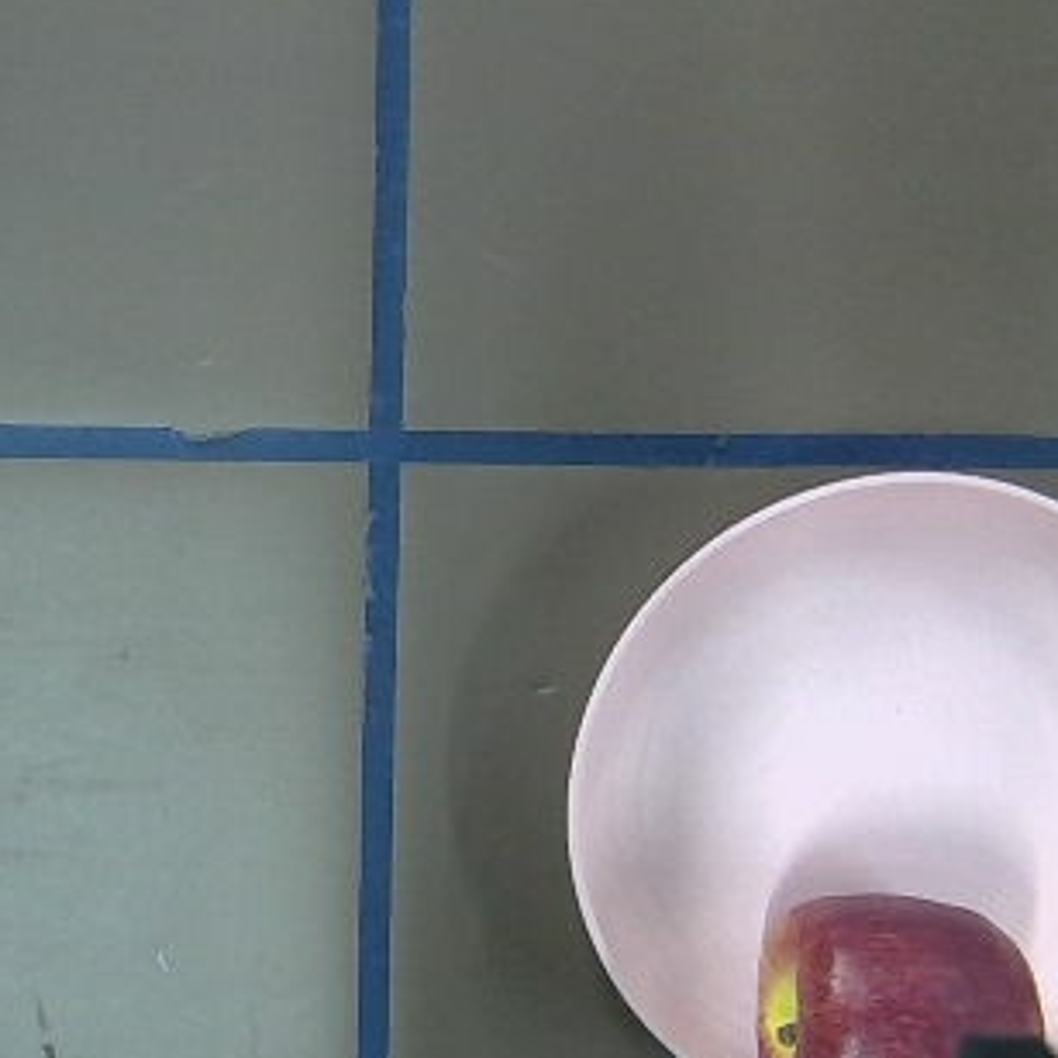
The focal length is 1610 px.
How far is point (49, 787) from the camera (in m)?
0.498
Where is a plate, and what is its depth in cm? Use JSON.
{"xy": [918, 680], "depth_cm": 49.1}
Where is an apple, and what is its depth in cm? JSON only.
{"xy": [880, 980], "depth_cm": 43.4}
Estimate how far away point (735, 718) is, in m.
0.491
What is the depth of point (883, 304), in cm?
47.9
